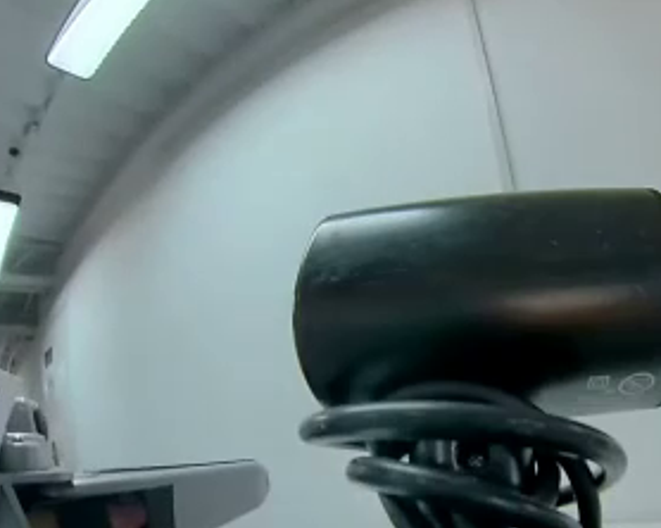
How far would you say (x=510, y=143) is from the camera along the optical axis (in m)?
0.669

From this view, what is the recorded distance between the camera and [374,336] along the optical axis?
0.099 metres

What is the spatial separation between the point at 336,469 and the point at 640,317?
87.9cm

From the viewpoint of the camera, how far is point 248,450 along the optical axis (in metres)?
1.041

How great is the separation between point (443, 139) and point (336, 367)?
0.773 metres

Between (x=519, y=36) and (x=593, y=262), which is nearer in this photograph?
(x=593, y=262)

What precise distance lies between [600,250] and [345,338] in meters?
0.075

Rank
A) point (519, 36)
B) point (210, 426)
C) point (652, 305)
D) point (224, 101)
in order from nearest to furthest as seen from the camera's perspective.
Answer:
point (652, 305) → point (519, 36) → point (210, 426) → point (224, 101)

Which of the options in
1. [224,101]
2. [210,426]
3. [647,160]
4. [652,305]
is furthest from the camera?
[224,101]

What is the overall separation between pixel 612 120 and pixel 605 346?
2.323 feet

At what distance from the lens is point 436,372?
9.1 centimetres

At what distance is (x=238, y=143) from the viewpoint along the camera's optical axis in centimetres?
131.3

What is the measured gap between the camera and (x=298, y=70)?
3.916 ft

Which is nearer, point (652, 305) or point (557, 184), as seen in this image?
point (652, 305)

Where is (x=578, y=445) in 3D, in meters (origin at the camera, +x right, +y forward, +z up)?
(0.058, 0.065, -0.044)

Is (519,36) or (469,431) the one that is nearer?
(469,431)

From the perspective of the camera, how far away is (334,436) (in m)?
0.092

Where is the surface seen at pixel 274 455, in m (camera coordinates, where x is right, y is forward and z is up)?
(-0.186, 0.957, -0.504)

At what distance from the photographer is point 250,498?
19.7cm

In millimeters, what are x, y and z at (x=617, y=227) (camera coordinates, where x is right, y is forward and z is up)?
(76, 80, 15)

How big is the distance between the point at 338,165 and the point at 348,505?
83.3 cm

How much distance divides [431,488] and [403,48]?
1.059m

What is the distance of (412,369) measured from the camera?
0.309 ft
